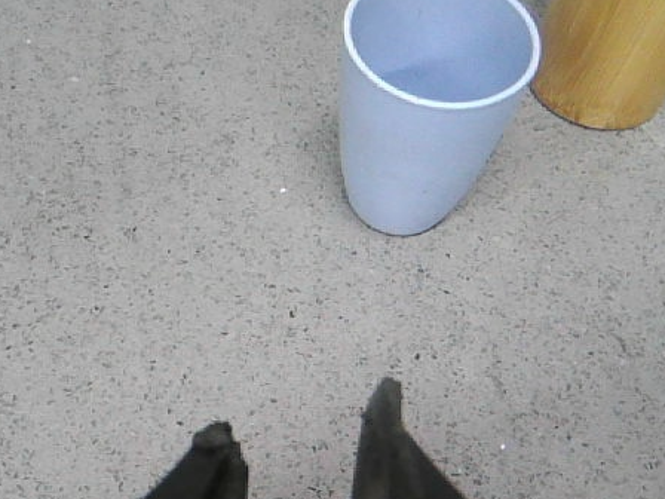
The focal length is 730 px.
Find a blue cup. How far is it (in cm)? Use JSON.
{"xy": [440, 60], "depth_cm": 33.6}
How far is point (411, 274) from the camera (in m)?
0.36
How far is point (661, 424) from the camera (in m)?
0.33
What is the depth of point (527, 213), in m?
0.38
